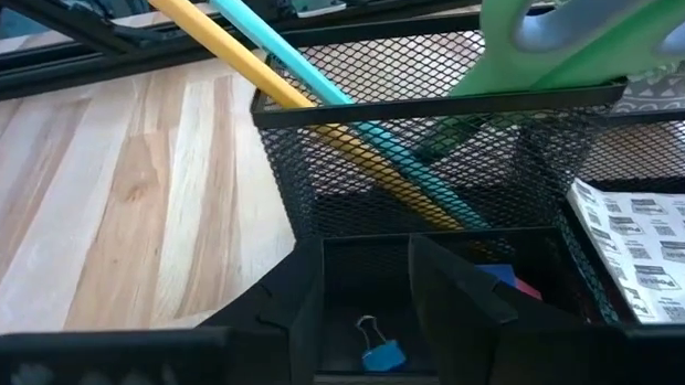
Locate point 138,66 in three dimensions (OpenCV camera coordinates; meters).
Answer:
(-0.200, -0.123, 0.344)

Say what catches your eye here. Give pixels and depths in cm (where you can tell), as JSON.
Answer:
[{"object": "yellow pencil", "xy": [248, 59]}, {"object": "teal pen", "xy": [303, 74], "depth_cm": 11.3}, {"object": "blue binder clip", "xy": [381, 354], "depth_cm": 14.1}]

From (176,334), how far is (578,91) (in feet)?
0.339

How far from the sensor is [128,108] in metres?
0.304

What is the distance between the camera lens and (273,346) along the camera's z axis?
4.7 cm

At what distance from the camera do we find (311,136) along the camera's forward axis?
10.3 cm

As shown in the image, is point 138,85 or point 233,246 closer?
point 233,246

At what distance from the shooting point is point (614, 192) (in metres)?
0.176

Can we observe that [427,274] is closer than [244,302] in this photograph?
No

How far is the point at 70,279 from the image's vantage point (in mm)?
187

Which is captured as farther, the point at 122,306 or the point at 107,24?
the point at 107,24

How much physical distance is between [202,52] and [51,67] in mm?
143

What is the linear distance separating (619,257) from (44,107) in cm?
43.5

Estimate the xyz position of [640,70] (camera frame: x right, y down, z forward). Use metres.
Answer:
(0.074, -0.030, 0.088)

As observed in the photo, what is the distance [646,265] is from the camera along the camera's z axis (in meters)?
0.145

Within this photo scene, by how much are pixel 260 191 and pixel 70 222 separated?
0.119 metres

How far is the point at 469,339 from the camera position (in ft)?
0.230

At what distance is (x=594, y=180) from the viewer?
18.8 cm
